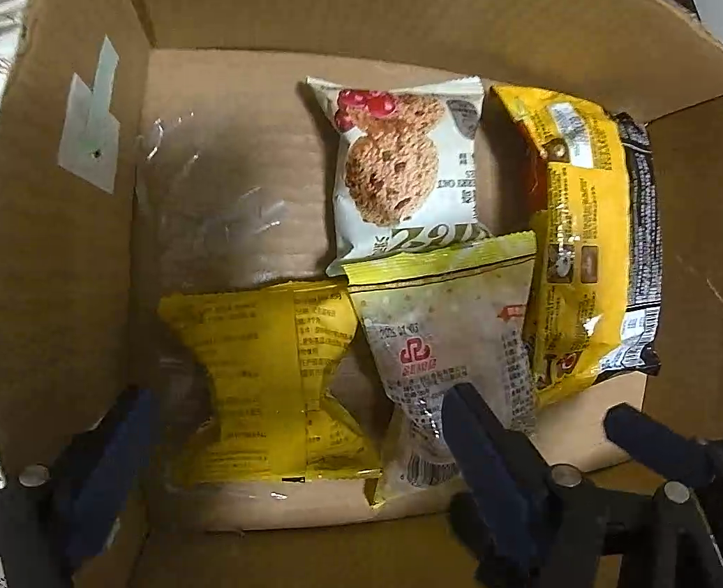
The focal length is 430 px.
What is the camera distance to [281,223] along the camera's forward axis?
19.2 centimetres

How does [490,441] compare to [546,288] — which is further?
[546,288]

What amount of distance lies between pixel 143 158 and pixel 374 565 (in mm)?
218

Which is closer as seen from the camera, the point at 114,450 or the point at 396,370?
the point at 114,450

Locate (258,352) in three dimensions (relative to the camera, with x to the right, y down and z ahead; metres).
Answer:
(-0.038, 0.022, 0.155)

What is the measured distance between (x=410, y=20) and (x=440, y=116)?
1.79 inches

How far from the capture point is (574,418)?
0.240 m

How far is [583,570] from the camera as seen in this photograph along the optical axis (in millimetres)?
55

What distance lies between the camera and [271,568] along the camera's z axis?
0.165 m

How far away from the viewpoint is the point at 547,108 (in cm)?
19.2

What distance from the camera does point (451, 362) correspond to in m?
0.171

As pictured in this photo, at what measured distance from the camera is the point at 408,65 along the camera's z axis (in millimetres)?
196

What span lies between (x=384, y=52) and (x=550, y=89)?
10.1 cm

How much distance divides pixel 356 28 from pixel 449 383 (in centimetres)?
15.7

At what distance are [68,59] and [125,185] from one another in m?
0.074

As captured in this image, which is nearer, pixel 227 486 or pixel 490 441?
pixel 490 441

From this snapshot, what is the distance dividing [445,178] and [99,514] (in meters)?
0.163

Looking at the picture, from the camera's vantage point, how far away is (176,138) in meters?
0.176

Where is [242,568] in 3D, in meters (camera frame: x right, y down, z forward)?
(-0.049, 0.127, 0.163)

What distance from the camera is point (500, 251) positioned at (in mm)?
181

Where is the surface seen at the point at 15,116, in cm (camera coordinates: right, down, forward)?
(-8.2, -4.2, 7.2)
